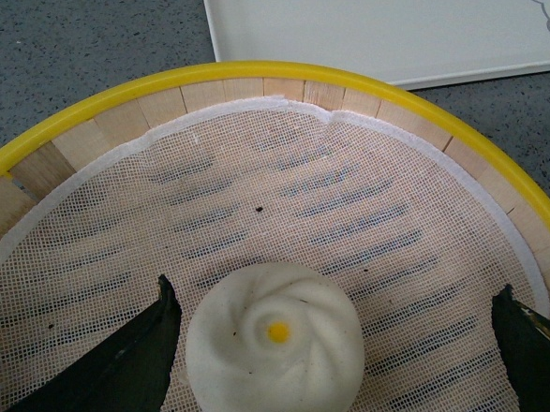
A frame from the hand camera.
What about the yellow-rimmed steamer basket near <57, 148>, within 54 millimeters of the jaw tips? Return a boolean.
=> False
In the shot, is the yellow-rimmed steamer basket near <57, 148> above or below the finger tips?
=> Above
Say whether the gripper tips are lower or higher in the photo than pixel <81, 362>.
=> Higher
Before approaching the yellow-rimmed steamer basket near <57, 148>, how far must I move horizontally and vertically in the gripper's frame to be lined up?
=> Left 98 millimeters, up 27 millimeters
